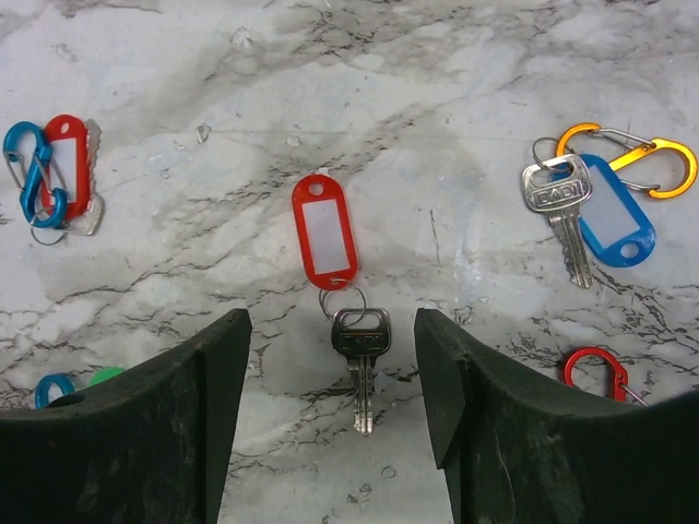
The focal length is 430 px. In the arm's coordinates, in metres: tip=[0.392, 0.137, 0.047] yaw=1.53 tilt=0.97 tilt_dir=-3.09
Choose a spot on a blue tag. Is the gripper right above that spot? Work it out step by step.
Blue tag: at (609, 216)
Going straight down, the gripper lands at: (343, 313)
Error right in the picture: about 0.106 m
Error up in the picture: about 0.037 m
Picture right, in the arm's axes = (cos(yaw), sin(yaw)) = (cos(1.53), sin(1.53)) = (0.041, 0.999)
Picture up, in the arm's axes = (-sin(yaw), cos(yaw)) = (-0.999, 0.041)
Move = error right * picture right + error up * picture up = 0.106 * (0.041, 0.999) + 0.037 * (-0.999, 0.041) = (-0.033, 0.107) m
New position = tip + move = (0.392, 0.137) + (-0.033, 0.107) = (0.359, 0.244) m
Distance to move = sqrt((-0.033)^2 + 0.107^2) = 0.112 m
Lined up (within 0.02 m)? 0.112 >= 0.02, so no
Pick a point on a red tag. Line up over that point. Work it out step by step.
Red tag: at (324, 229)
Going straight down, the gripper lands at: (343, 313)
Error right in the picture: about -0.006 m
Error up in the picture: about 0.034 m
Picture right, in the arm's axes = (cos(yaw), sin(yaw)) = (cos(1.53), sin(1.53)) = (0.041, 0.999)
Picture up, in the arm's axes = (-sin(yaw), cos(yaw)) = (-0.999, 0.041)
Move = error right * picture right + error up * picture up = -0.006 * (0.041, 0.999) + 0.034 * (-0.999, 0.041) = (-0.034, -0.005) m
New position = tip + move = (0.392, 0.137) + (-0.034, -0.005) = (0.358, 0.132) m
Distance to move = sqrt((-0.034)^2 + (-0.005)^2) = 0.034 m
Lined up before moving (within 0.02 m)? 0.034 >= 0.02, so no
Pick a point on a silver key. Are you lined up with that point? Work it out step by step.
Silver key: at (358, 352)
Going straight down, the gripper lands at: (343, 313)
Error right in the picture: about 0.007 m
Error up in the picture: about -0.016 m
Picture right, in the arm's axes = (cos(yaw), sin(yaw)) = (cos(1.53), sin(1.53)) = (0.041, 0.999)
Picture up, in the arm's axes = (-sin(yaw), cos(yaw)) = (-0.999, 0.041)
Move = error right * picture right + error up * picture up = 0.007 * (0.041, 0.999) + (-0.016) * (-0.999, 0.041) = (0.016, 0.006) m
New position = tip + move = (0.392, 0.137) + (0.016, 0.006) = (0.408, 0.143) m
Distance to move = sqrt(0.016^2 + 0.006^2) = 0.017 m
Lined up (within 0.02 m)? 0.017 < 0.02, so yes
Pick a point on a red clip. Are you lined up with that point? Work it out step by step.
Red clip: at (595, 371)
Going straight down, the gripper lands at: (343, 313)
Error right in the picture: about 0.100 m
Error up in the picture: about -0.024 m
Picture right, in the arm's axes = (cos(yaw), sin(yaw)) = (cos(1.53), sin(1.53)) = (0.041, 0.999)
Picture up, in the arm's axes = (-sin(yaw), cos(yaw)) = (-0.999, 0.041)
Move = error right * picture right + error up * picture up = 0.100 * (0.041, 0.999) + (-0.024) * (-0.999, 0.041) = (0.028, 0.099) m
New position = tip + move = (0.392, 0.137) + (0.028, 0.099) = (0.420, 0.236) m
Distance to move = sqrt(0.028^2 + 0.099^2) = 0.103 m
Lined up (within 0.02 m)? 0.103 >= 0.02, so no
